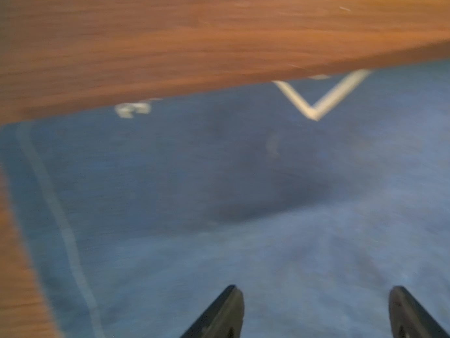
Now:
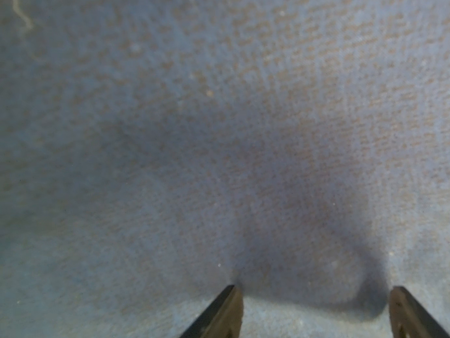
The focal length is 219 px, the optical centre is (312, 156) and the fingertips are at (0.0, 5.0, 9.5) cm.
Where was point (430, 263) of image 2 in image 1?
[428, 283]
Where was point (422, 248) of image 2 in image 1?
[423, 273]
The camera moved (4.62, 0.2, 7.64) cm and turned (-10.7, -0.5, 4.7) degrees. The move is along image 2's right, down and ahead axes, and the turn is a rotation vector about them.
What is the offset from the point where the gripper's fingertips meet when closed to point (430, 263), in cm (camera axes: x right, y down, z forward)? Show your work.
Same point in image 1: (428, 283)
Lens distortion: small, but non-square pixels can throw off triangulation
Depth ≈ 9.8 cm
Right of the camera ≈ 5.3 cm
Down from the camera ≈ 4.4 cm
From the fingertips = (right, down, depth) - fingertips = (5.3, 4.4, 9.8) - (0.0, 5.0, 9.5) = (5.3, -0.6, 0.3) cm
Between the fingers? no
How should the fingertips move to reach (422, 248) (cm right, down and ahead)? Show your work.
Same point in image 1: (423, 273)
Lens distortion: small, but non-square pixels can throw off triangulation
Depth ≈ 9.6 cm
Right of the camera ≈ 4.8 cm
Down from the camera ≈ 3.7 cm
From the fingertips = (right, down, depth) - fingertips = (4.8, 3.7, 9.6) - (0.0, 5.0, 9.5) = (4.8, -1.3, 0.1) cm
Between the fingers? maybe
